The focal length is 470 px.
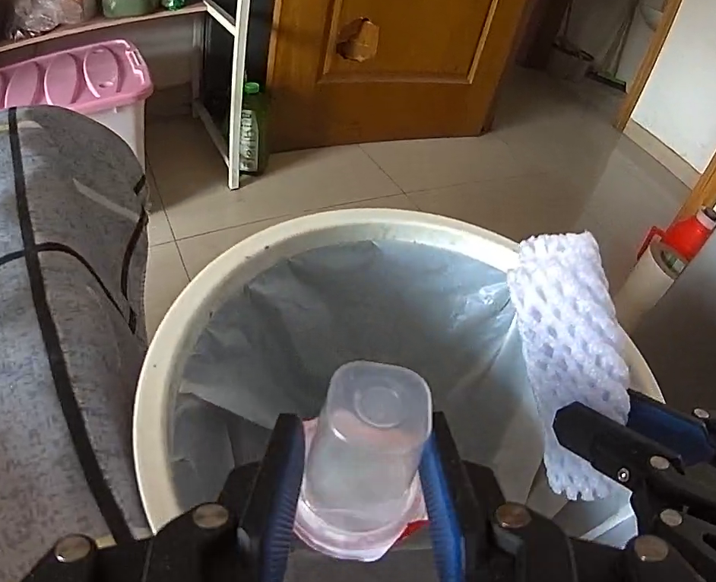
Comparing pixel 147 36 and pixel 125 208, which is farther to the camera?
pixel 147 36

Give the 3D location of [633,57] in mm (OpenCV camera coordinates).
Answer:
(2037, -1751, 2715)

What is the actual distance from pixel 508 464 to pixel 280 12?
102.9 centimetres

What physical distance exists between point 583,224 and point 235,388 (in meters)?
1.341

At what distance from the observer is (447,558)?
0.074 metres

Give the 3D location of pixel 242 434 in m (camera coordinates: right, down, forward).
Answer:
(-0.061, 0.076, 0.234)

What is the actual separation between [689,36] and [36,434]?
252.1 cm

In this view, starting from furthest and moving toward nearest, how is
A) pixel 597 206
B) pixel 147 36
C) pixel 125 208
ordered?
pixel 597 206 > pixel 147 36 > pixel 125 208

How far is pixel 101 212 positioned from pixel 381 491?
12.44 inches

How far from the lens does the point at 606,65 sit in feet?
9.126

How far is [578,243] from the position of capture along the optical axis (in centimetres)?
14.2

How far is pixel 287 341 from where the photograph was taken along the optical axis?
9.97 inches

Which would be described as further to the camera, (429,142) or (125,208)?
(429,142)

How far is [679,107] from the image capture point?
174.7 cm

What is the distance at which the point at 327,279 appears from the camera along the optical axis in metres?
0.253

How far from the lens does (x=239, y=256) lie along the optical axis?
0.691ft

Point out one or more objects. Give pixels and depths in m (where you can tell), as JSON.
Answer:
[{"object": "clear plastic cup", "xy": [369, 438]}, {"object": "white trash bin", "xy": [153, 385], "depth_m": 0.157}]

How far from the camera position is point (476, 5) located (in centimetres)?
112.0
